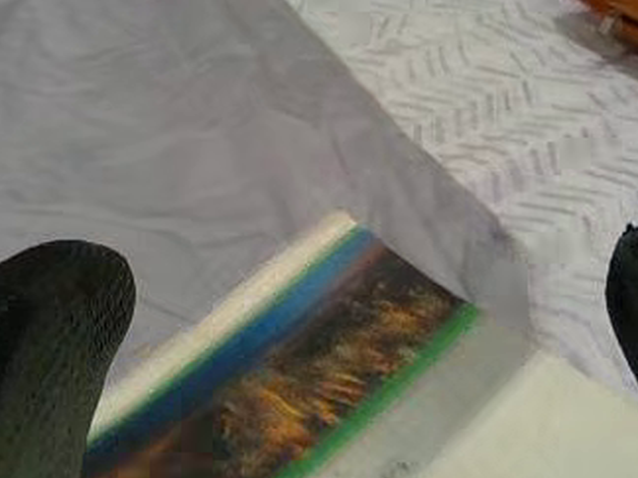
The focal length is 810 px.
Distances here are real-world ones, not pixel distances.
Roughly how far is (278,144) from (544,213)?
17.5 cm

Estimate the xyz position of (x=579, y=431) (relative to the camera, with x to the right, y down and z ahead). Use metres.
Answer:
(0.112, 0.082, 0.344)

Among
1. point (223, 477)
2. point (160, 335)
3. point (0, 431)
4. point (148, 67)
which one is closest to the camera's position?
point (0, 431)

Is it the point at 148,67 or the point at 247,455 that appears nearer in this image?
the point at 247,455

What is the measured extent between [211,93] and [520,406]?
32.6cm

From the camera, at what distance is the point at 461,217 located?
0.472m

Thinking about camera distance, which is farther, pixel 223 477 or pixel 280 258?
pixel 280 258

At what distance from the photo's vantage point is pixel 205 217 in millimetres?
483

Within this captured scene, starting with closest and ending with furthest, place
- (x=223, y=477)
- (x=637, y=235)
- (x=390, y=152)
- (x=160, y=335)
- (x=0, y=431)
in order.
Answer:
(x=0, y=431)
(x=637, y=235)
(x=223, y=477)
(x=160, y=335)
(x=390, y=152)

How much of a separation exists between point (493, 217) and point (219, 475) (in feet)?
0.736

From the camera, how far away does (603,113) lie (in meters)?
0.564

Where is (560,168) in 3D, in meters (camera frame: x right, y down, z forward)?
(0.160, -0.047, 0.525)

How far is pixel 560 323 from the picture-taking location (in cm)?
43.7

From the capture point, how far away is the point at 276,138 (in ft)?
1.732

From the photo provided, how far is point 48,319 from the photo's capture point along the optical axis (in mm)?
78

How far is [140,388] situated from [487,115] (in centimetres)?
32.2

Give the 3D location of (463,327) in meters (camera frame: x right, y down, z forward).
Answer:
(0.071, 0.043, 0.393)

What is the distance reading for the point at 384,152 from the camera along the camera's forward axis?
0.513 m

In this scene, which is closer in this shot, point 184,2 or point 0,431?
point 0,431

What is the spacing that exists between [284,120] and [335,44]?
0.143 m

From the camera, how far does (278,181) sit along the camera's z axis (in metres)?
0.499

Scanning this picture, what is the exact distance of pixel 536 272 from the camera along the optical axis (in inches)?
18.28

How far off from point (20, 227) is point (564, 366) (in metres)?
0.324
